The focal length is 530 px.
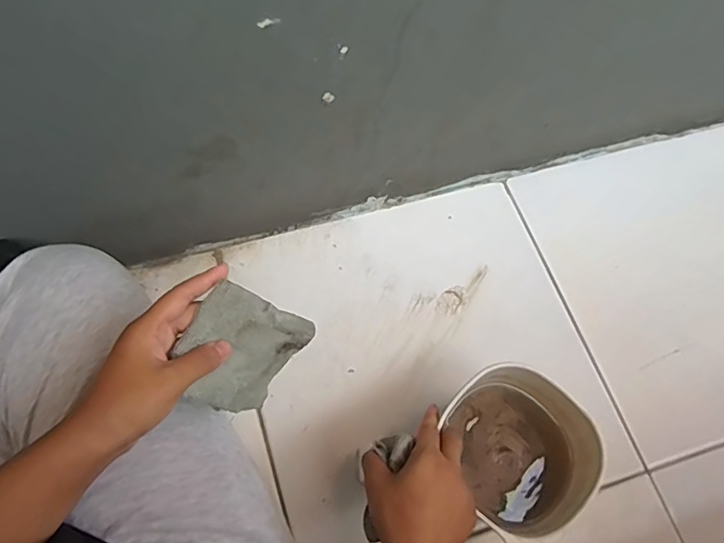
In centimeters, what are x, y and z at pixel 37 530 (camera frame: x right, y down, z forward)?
(-19.7, 15.7, 30.2)

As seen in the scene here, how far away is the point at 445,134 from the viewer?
1.986ft

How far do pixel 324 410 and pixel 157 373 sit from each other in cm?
29.7

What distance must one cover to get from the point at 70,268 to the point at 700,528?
0.699 m

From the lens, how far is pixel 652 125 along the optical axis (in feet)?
2.567

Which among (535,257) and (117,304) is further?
(535,257)

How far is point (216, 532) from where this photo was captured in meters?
0.399

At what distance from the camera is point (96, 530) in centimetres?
37.5

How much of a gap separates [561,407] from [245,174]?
0.391 m

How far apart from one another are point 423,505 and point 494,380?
16.6 centimetres

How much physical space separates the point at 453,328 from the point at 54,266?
17.36 inches

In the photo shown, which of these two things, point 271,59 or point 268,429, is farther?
point 268,429

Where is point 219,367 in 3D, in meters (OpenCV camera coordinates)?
(-0.104, 0.071, 0.378)

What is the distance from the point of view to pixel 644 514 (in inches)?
23.86

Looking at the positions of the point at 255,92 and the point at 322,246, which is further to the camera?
the point at 322,246

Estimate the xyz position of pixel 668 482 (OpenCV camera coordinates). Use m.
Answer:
(0.344, 0.239, 0.617)

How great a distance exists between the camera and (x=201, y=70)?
40.1 centimetres

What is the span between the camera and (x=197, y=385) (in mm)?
370

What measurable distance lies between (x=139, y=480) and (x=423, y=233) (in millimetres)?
449

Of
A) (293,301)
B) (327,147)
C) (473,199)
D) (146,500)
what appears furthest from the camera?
(473,199)

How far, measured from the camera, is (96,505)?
1.249 ft

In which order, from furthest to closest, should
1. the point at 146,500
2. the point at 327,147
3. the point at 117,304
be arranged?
the point at 327,147
the point at 117,304
the point at 146,500

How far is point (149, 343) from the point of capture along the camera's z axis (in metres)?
0.341
